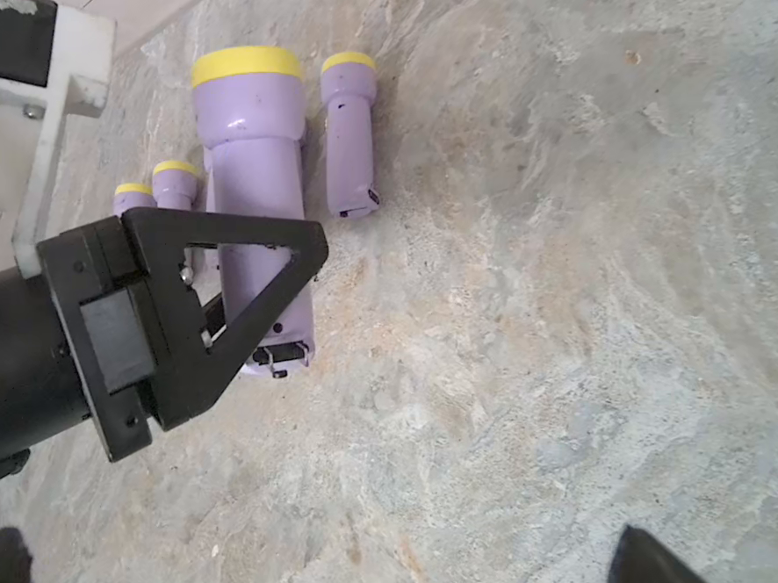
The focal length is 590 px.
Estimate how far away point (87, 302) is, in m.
0.183
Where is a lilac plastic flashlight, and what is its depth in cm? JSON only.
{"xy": [346, 73], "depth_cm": 46.4}
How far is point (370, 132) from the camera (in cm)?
46.8
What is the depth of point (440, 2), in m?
0.473
